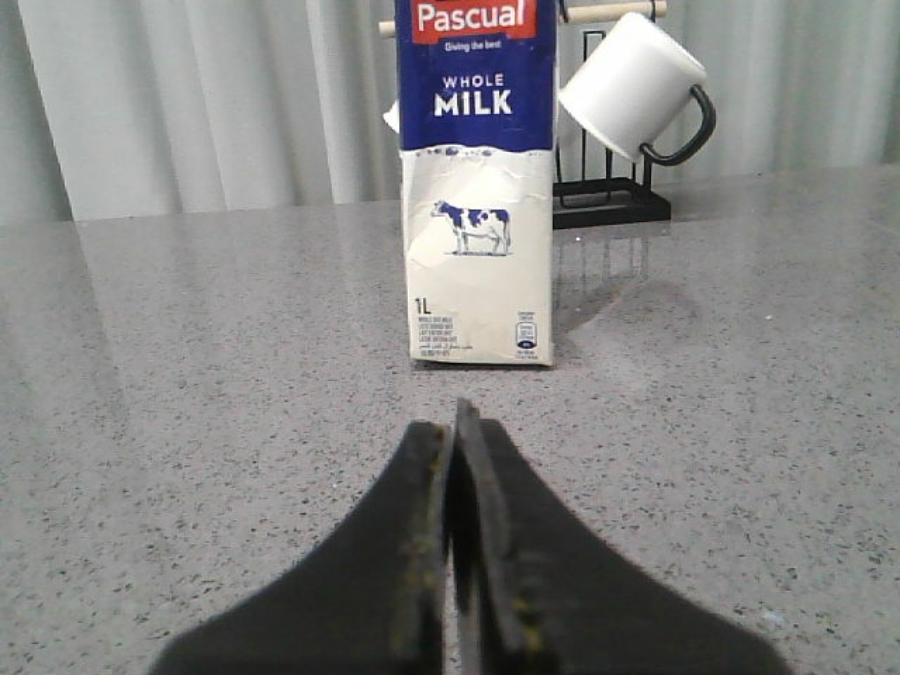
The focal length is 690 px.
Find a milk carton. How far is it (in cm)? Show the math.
Pixel: (478, 183)
Opposite edges: (401, 179), (551, 183)
Size in the image = √((551 − 401)² + (183 − 179)²) = 150 px
True size ≈ 7.1 cm
Depth = focal length × true size ÷ size in the image = 690 × 7.1 ÷ 150 = 32.7 cm
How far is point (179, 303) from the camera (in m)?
0.495
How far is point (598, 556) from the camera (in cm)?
7.1
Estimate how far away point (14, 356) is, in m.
0.425
